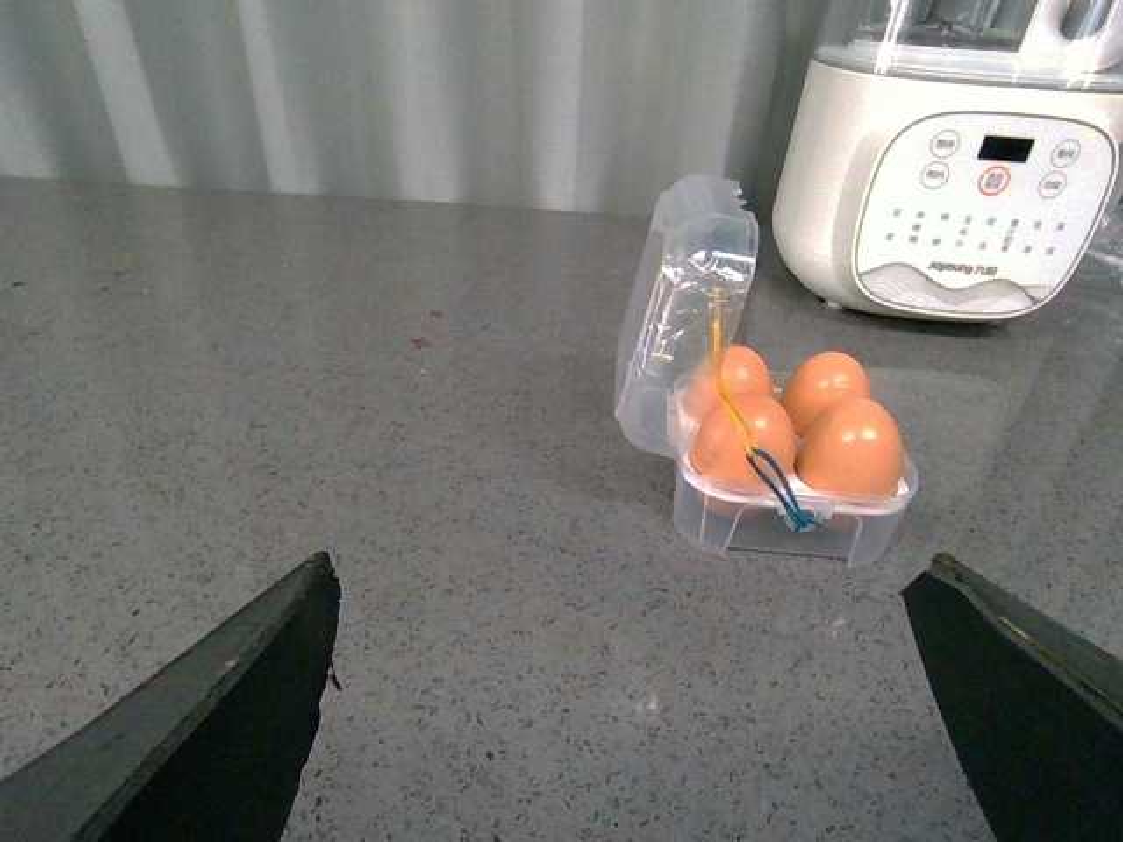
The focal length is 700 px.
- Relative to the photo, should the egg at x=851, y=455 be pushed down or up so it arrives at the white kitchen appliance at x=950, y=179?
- Up
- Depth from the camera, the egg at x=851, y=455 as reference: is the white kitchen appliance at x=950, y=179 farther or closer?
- Farther
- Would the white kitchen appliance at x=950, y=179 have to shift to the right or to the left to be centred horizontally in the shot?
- Left
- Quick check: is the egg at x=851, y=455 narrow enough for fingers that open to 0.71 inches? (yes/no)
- No
